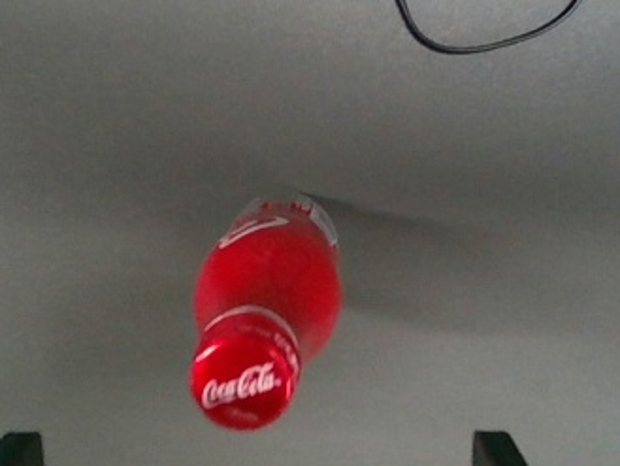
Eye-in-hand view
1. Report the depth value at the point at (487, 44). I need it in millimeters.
I'd estimate 343 mm.
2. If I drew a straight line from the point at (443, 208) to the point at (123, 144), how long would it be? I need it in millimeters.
Around 160 mm, point to point.
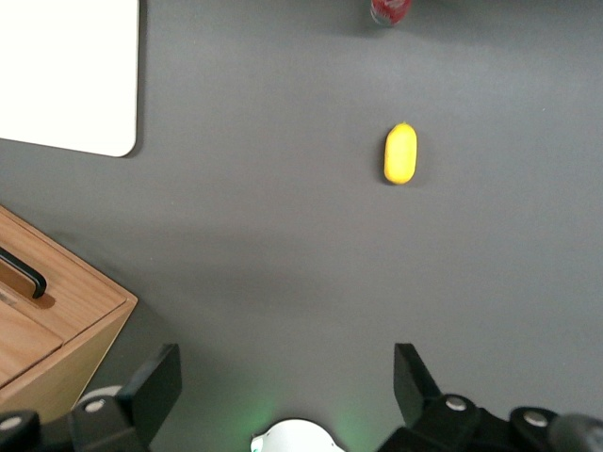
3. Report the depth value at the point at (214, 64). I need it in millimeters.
I'd estimate 548 mm.
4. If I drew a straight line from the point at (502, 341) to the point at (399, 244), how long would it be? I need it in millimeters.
Around 248 mm, point to point.
